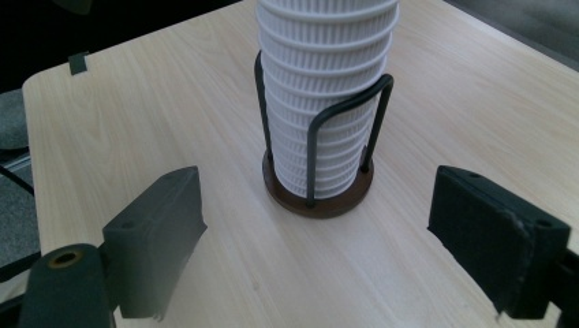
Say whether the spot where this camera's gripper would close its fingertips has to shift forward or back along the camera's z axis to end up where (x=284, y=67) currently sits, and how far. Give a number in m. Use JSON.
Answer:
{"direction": "forward", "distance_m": 0.049}

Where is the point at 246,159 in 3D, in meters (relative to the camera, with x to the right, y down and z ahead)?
(-0.044, -0.004, 0.309)

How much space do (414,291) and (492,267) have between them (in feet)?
0.58

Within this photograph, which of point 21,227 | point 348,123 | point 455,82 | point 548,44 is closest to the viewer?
point 348,123

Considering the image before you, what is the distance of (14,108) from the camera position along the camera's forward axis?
4.259 ft

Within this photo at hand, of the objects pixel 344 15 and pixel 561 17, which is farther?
pixel 561 17

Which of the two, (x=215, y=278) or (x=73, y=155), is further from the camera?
(x=73, y=155)

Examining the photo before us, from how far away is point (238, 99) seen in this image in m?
0.36

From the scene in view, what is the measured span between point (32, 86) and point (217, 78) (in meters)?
0.25

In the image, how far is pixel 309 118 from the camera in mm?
184

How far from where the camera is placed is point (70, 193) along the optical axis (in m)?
0.30

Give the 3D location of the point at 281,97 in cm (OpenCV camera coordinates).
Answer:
(-0.4, -4.0, 18.3)

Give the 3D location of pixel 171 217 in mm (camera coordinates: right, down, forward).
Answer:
(-25, 12, 64)

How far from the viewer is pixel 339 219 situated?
26.7 cm

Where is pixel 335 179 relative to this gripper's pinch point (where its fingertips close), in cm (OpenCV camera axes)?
(2.9, 0.7, 13.0)

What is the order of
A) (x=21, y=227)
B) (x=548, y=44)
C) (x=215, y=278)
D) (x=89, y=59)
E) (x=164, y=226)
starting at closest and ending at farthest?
1. (x=164, y=226)
2. (x=215, y=278)
3. (x=89, y=59)
4. (x=21, y=227)
5. (x=548, y=44)

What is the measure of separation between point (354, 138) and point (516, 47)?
0.34 m

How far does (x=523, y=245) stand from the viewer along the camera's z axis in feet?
0.22

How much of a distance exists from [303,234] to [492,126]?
9.38 inches

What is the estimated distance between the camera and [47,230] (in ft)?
0.91

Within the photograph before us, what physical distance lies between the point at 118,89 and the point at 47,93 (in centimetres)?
9.6

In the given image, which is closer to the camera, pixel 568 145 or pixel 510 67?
pixel 568 145

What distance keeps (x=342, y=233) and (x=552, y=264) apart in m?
0.20

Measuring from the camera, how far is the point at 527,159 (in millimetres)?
295

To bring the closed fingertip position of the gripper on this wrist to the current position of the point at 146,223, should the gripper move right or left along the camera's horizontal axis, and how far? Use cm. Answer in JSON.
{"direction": "left", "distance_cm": 3.6}

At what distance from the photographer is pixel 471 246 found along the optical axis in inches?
3.23

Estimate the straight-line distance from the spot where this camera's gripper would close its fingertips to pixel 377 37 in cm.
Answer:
8.4
